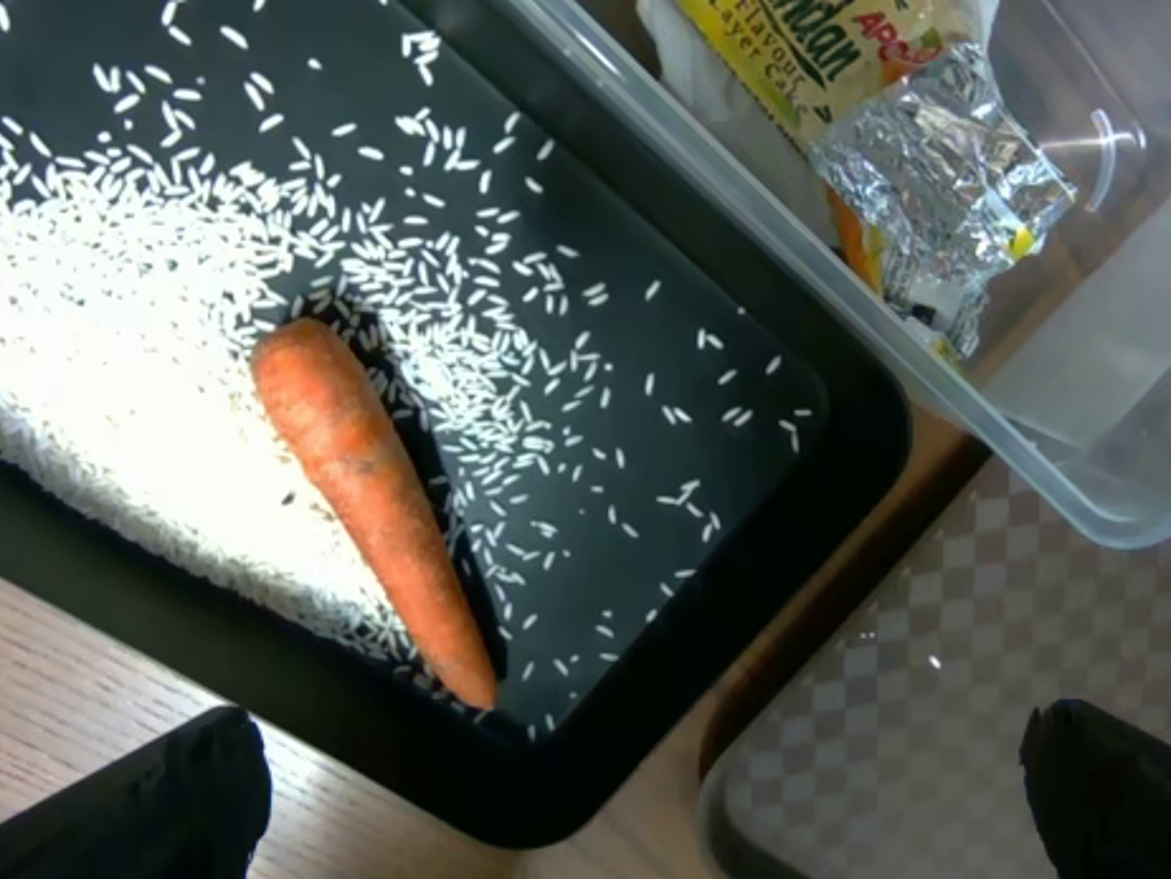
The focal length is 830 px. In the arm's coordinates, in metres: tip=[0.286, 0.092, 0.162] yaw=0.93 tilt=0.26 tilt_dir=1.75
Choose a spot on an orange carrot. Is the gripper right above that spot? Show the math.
Orange carrot: at (315, 391)
Spot straight below the gripper: (539, 421)
Error right in the picture ≈ -0.061 m
Error up in the picture ≈ 0.016 m
Picture right, in the arm's axes = (cos(yaw), sin(yaw)) = (cos(0.93), sin(0.93)) = (0.598, 0.802)
Picture up, in the arm's axes = (-sin(yaw), cos(yaw)) = (-0.802, 0.598)
Move = error right × picture right + error up × picture up = -0.061 × (0.598, 0.802) + 0.016 × (-0.802, 0.598) = (-0.049, -0.039) m
Goal = tip + move = (0.286, 0.092) + (-0.049, -0.039) = (0.237, 0.053) m
Length of the move = √((-0.049)² + (-0.039)²) = 0.063 m
Lined up (within 0.02 m)? 0.063 ≥ 0.02, so no
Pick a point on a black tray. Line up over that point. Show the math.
Black tray: at (518, 789)
Spot straight below the gripper: (539, 421)
Error right in the picture ≈ -0.011 m
Error up in the picture ≈ -0.128 m
Picture right, in the arm's axes = (cos(yaw), sin(yaw)) = (cos(0.93), sin(0.93)) = (0.598, 0.802)
Picture up, in the arm's axes = (-sin(yaw), cos(yaw)) = (-0.802, 0.598)
Move = error right × picture right + error up × picture up = -0.011 × (0.598, 0.802) + (-0.128) × (-0.802, 0.598) = (0.096, -0.085) m
Goal = tip + move = (0.286, 0.092) + (0.096, -0.085) = (0.382, 0.007) m
Length of the move = √(0.096² + (-0.085)²) = 0.128 m
Lined up already (within 0.02 m)? 0.128 ≥ 0.02, so no
